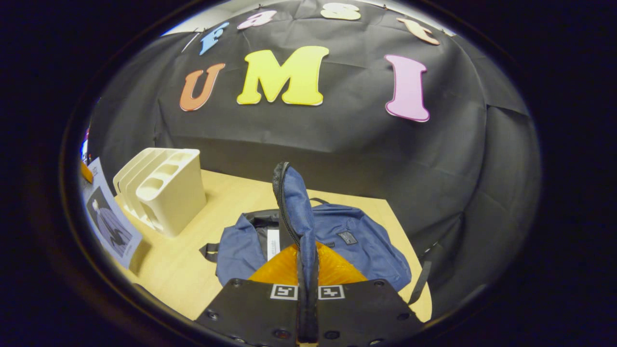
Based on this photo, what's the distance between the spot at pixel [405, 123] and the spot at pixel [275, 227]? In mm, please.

542 mm

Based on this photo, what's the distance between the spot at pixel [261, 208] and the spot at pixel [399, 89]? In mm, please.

645 mm

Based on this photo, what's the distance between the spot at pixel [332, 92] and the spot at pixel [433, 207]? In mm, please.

638 mm

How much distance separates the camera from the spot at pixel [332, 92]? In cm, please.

42.8 cm

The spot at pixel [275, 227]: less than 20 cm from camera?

No

